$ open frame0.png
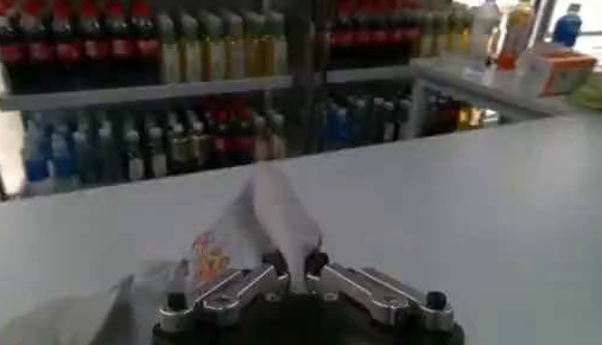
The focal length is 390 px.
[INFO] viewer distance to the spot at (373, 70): 146 centimeters
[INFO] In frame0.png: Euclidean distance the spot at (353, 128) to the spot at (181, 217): 118 centimeters
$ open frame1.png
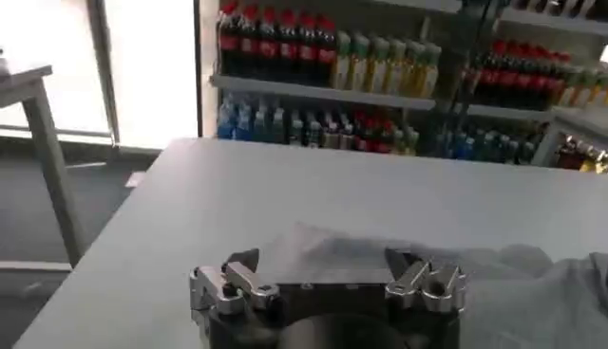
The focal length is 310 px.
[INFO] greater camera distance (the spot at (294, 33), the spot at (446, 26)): the spot at (446, 26)
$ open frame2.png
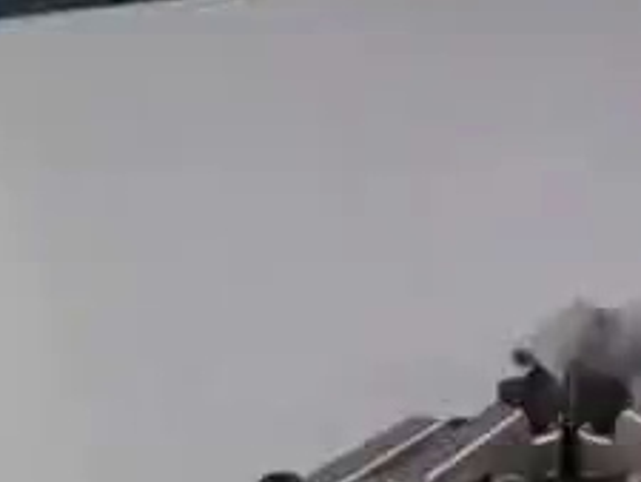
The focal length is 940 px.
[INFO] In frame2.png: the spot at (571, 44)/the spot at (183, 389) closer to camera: the spot at (183, 389)
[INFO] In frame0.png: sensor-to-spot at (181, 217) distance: 45 centimeters
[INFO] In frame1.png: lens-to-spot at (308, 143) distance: 132 centimeters
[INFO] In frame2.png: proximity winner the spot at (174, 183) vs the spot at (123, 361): the spot at (123, 361)
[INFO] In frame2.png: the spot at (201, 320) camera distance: 31 centimeters
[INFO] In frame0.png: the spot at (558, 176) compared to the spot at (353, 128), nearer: the spot at (558, 176)
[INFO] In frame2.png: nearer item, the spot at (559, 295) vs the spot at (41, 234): the spot at (559, 295)
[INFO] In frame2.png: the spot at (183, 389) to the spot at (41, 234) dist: 10 centimeters
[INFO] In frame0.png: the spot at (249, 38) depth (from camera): 127 centimeters
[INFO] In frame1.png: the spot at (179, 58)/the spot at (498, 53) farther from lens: the spot at (179, 58)
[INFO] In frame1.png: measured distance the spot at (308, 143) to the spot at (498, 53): 84 centimeters
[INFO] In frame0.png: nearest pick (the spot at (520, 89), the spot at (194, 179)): the spot at (194, 179)
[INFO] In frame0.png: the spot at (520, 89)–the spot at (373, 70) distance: 53 centimeters
